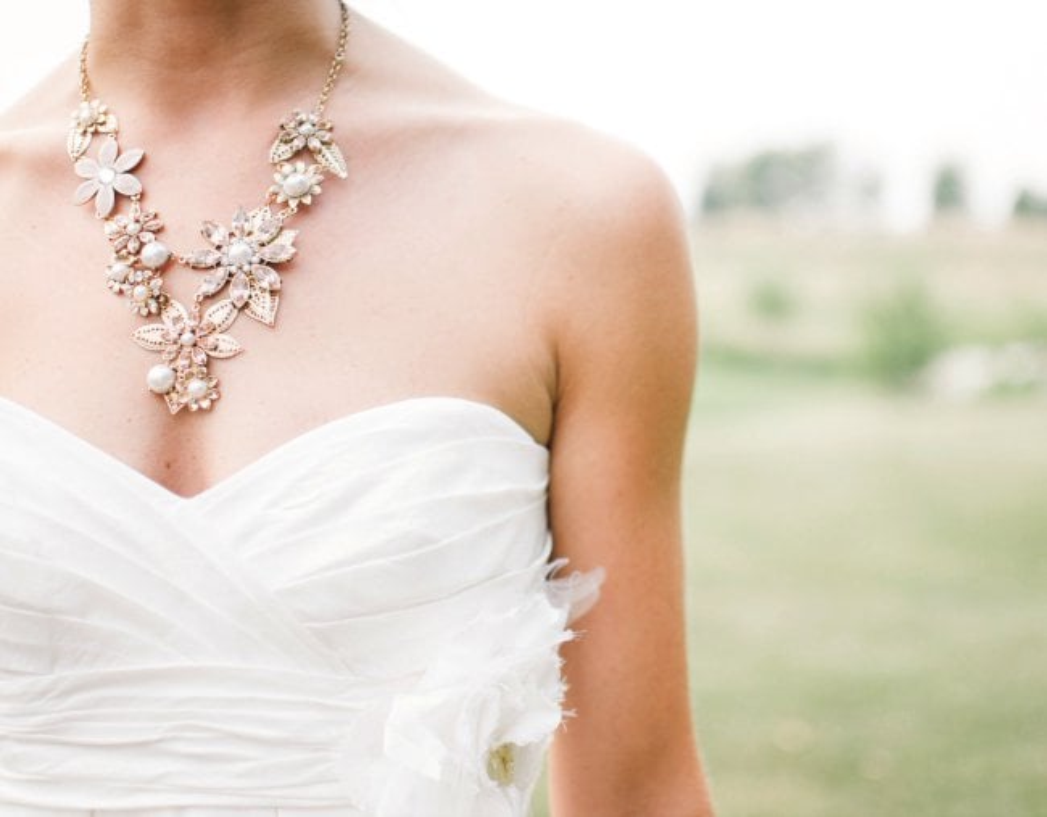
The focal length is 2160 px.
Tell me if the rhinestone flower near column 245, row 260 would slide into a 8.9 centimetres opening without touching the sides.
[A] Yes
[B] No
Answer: A
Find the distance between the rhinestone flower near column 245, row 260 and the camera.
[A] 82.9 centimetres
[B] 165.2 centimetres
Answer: A
